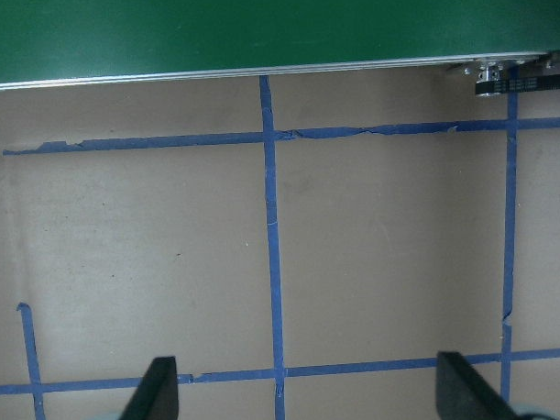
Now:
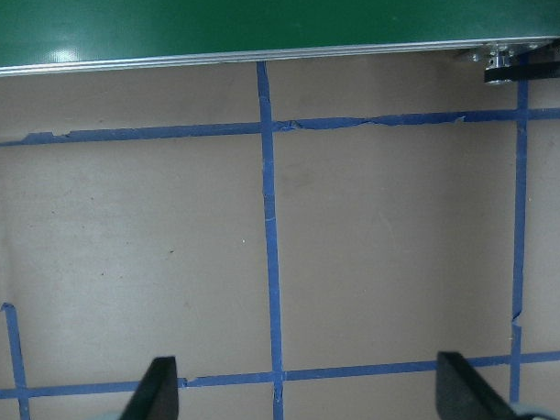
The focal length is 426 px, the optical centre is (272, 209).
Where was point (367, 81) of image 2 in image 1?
[364, 92]
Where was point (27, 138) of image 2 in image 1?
[42, 146]
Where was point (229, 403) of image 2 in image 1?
[233, 399]
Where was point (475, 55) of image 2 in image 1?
[466, 69]
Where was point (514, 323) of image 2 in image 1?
[505, 322]
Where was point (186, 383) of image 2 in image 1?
[192, 379]
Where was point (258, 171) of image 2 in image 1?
[261, 178]
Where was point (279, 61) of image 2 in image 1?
[279, 75]
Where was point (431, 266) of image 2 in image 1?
[425, 268]
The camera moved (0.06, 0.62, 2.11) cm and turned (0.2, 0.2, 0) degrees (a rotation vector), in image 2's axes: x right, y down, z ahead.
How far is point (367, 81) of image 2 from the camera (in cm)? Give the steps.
Same point in image 1: (364, 92)
Lens distortion: small
With the camera's turn undone = (364, 92) rotated by (-0.2, -0.2, 0) degrees = (362, 94)
Shift in y = 94 − 81 = 13 px
Pixels from centre = 94 − 209 = -115 px
Depth = (focal length × move down − pixels from centre × move ahead) ÷ shift = (426 × 0.62 − (-115) × 2.11) ÷ 13 = (264.12 − (-242.65)) ÷ 13 = 506.77 ÷ 13 = 39.0 cm
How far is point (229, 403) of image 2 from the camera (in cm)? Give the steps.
Same point in image 1: (233, 399)
Lens distortion: small
With the camera's turn undone = (233, 399) rotated by (-0.2, -0.2, 0) degrees = (231, 401)
Shift in x = 231 − 229 = 2 px, too small to triangulate
Depth by eye ≈ 42.6 cm
